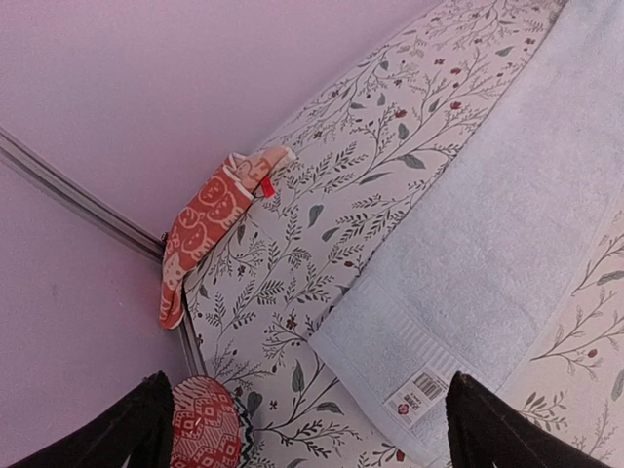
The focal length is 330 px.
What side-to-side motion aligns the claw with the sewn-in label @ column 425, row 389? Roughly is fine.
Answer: Around 92 millimetres right.
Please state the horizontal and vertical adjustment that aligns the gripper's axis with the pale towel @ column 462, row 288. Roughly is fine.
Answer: It's 129 millimetres right and 69 millimetres down in the gripper's frame.
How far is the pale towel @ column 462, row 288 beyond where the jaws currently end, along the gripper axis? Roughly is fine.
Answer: About 150 millimetres along the axis.
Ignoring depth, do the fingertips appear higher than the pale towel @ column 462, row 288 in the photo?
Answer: No.
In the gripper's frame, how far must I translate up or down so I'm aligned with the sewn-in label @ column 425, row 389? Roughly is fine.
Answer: Go 128 millimetres down.
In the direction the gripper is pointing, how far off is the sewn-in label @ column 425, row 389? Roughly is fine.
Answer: 94 millimetres.
